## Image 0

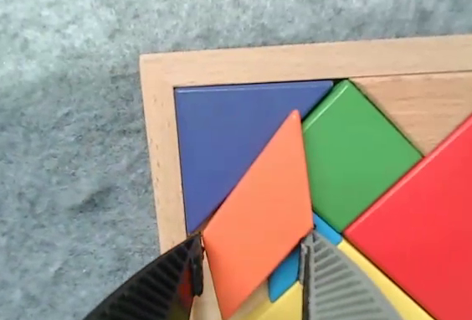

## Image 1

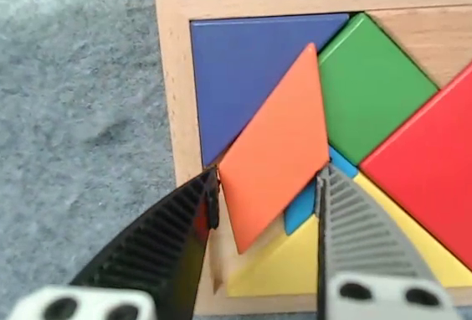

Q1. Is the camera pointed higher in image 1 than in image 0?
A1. no

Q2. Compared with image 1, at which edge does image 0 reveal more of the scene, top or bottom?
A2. top

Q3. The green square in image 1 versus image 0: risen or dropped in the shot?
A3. risen

